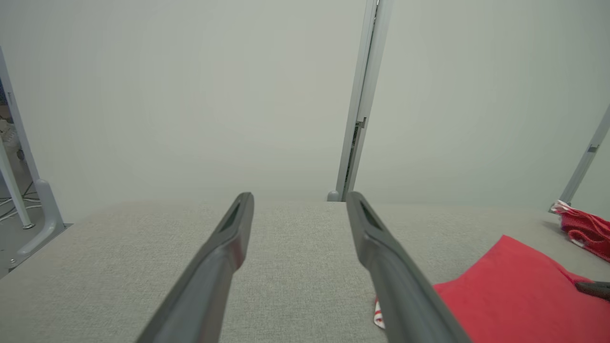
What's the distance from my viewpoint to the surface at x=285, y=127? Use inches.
28.3 inches
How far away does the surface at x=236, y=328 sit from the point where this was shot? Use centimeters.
21.0 centimeters
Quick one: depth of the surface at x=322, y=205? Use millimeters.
454 millimeters
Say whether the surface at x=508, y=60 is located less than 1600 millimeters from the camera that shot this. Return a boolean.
true
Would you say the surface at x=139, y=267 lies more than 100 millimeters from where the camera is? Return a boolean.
true
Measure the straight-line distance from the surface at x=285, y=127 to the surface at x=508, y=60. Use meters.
0.731 meters
